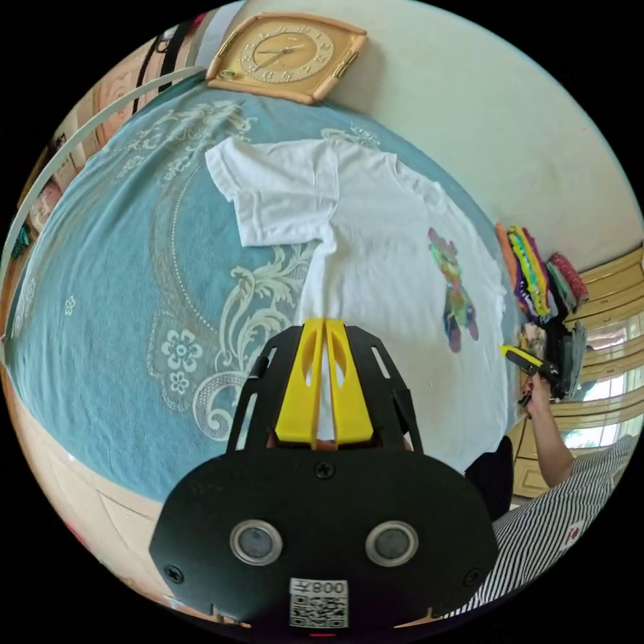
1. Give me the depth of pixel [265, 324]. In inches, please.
7.5
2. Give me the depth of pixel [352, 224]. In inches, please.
10.2
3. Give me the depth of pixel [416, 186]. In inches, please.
15.0
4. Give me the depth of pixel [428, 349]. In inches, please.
11.0
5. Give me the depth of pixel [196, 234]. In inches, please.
6.8
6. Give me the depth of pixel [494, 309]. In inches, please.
17.0
